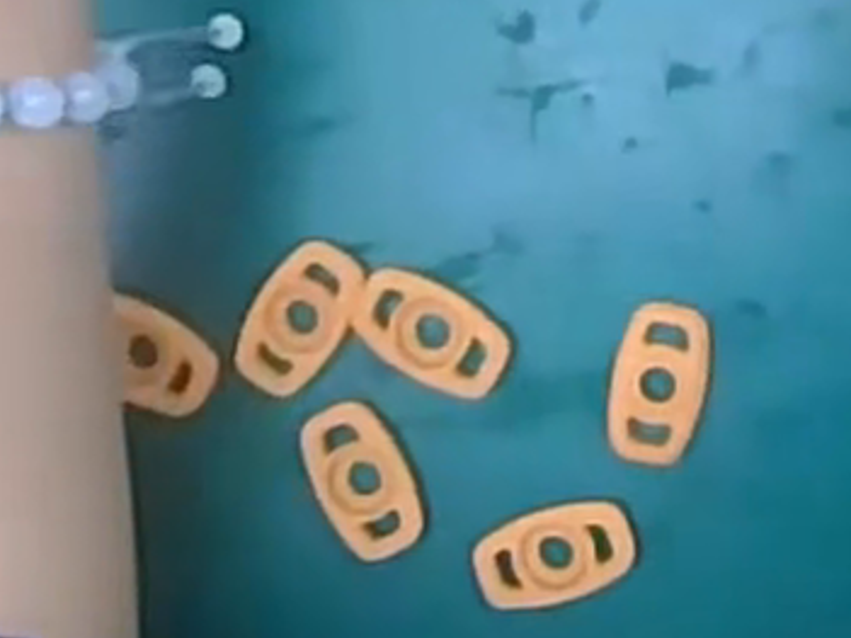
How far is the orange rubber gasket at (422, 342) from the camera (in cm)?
36.0
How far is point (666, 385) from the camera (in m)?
0.355
